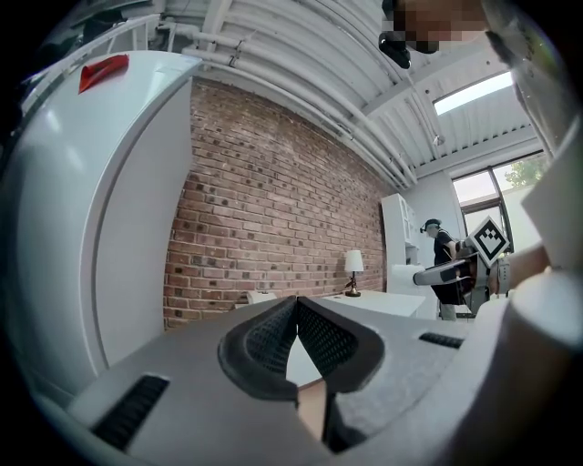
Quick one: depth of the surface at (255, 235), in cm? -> 81.8 centimetres
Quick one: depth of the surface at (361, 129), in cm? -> 141.6 centimetres
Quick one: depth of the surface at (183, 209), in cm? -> 62.3 centimetres
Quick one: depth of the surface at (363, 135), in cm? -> 134.9 centimetres
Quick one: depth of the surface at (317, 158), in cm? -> 123.0 centimetres
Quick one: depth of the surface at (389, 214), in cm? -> 158.4 centimetres
